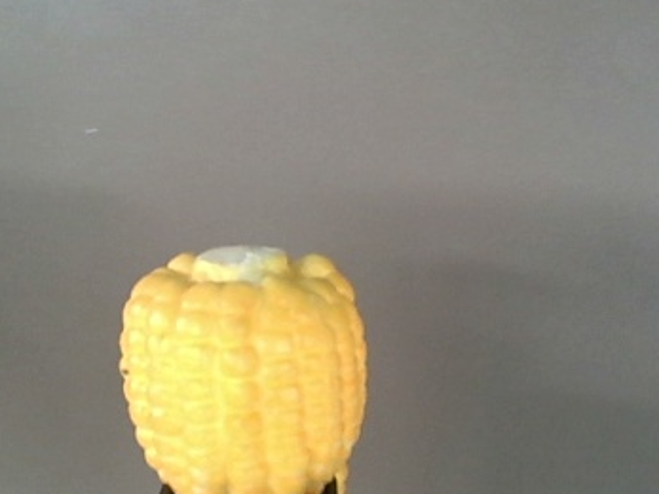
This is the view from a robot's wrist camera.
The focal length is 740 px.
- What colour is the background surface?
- Plain grey
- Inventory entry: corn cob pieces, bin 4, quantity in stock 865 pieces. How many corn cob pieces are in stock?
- The inventory lists 865 pieces in stock.
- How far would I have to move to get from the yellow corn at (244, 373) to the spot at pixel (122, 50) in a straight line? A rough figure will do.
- approximately 194 mm
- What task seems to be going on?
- A gripper seems to be grasping or holding a piece of corn.
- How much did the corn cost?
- I can't tell the corn's price from the photo.
